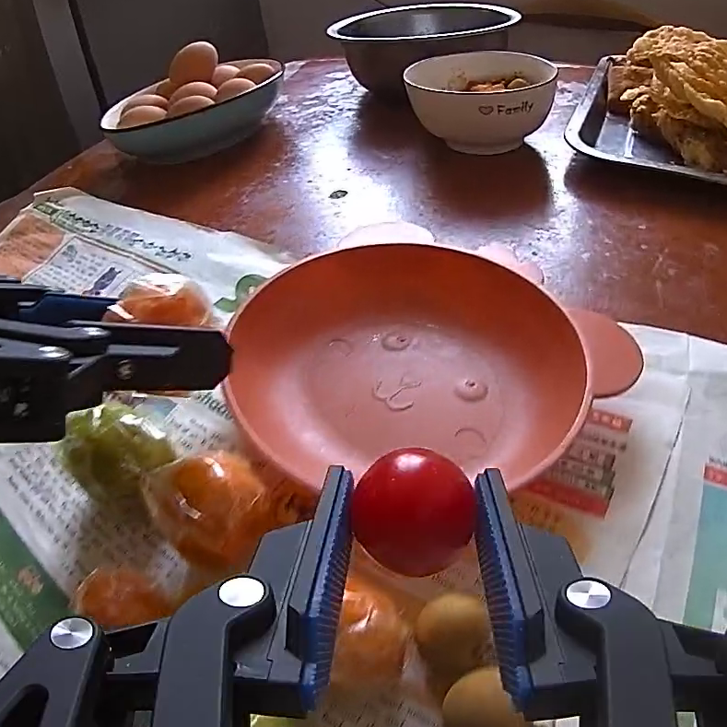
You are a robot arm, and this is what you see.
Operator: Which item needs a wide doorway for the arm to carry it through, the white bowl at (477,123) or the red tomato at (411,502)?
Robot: the white bowl
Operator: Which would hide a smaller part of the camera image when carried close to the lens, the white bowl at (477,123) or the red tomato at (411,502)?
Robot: the red tomato
